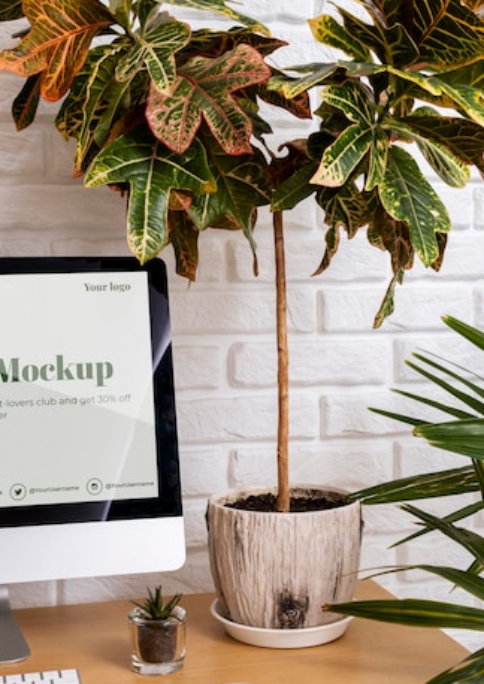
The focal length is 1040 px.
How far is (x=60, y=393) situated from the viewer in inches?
51.8

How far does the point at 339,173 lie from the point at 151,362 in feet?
1.31

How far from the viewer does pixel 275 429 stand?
1.60m

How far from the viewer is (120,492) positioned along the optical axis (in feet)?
4.29

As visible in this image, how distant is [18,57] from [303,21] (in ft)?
2.01

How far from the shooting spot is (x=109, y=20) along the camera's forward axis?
3.92ft

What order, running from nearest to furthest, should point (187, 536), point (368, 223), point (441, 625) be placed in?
1. point (441, 625)
2. point (368, 223)
3. point (187, 536)

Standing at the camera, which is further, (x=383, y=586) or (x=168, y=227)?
(x=383, y=586)

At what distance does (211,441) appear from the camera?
157 cm

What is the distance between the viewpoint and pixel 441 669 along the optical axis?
1220 mm

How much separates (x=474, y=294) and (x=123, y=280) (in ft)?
2.06

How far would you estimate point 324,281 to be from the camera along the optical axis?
1.62 meters

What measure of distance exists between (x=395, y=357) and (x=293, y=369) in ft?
0.55

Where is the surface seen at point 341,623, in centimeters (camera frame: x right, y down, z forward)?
(12, 34, 130)

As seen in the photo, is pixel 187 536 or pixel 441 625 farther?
pixel 187 536

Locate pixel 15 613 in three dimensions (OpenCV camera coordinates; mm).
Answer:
(-312, 373, 1449)

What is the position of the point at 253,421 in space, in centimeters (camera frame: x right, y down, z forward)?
(2, 12, 159)

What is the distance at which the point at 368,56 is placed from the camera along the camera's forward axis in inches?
47.3

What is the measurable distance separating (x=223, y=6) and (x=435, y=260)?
0.40m

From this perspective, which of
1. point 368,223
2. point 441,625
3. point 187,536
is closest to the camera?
point 441,625

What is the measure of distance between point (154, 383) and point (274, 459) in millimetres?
324

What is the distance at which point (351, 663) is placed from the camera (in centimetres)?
124
